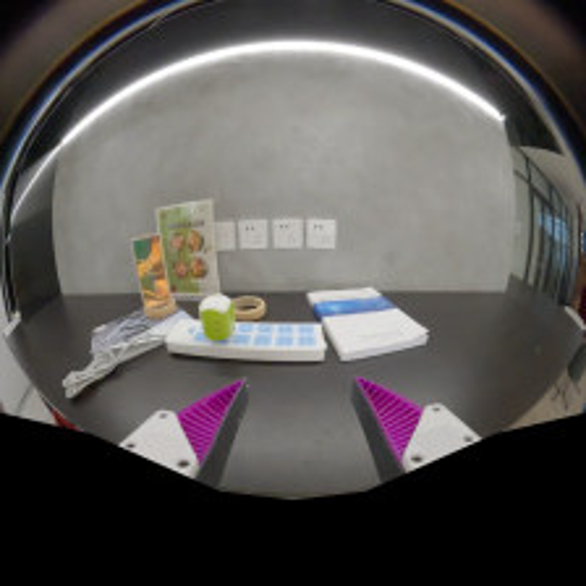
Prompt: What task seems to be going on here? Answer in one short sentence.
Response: A gripper seems to be about to handle or tidy the items on a dark tabletop.

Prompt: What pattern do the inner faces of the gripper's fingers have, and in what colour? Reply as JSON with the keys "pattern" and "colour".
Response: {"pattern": "ridged stripes", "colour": "magenta"}

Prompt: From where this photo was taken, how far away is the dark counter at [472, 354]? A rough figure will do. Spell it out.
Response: Three hundred eighty-three millimetres

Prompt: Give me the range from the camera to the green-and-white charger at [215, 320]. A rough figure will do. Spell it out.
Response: Three hundred eighty-four millimetres

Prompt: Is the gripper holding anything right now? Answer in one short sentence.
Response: No, there is nothing between its fingers.

